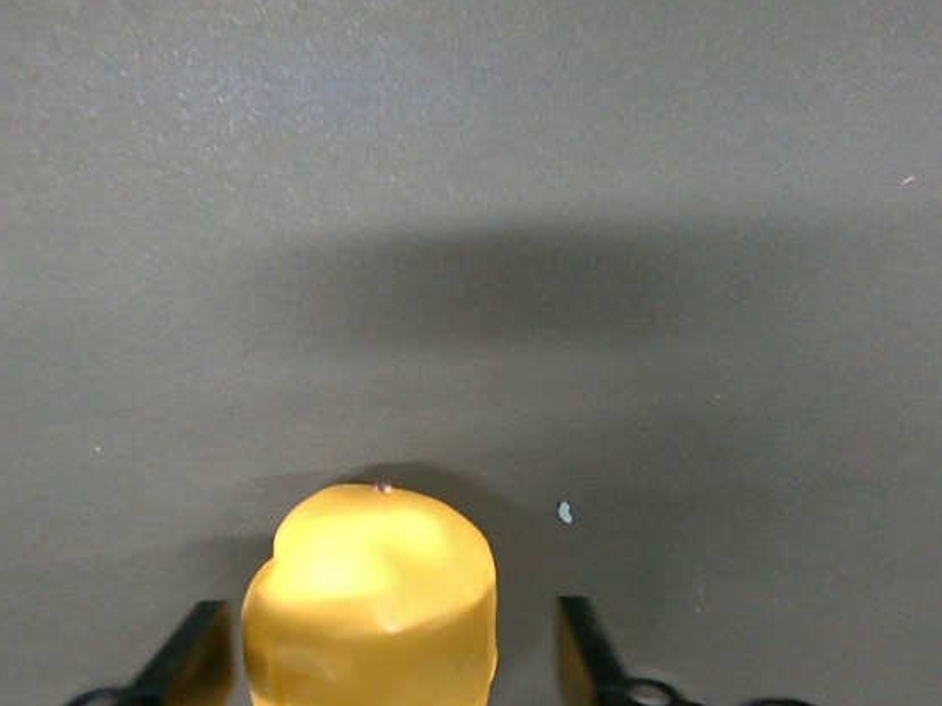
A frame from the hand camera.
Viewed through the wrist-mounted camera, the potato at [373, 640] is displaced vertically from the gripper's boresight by 0.7 in up.
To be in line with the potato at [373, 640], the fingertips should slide 0.1 in left.
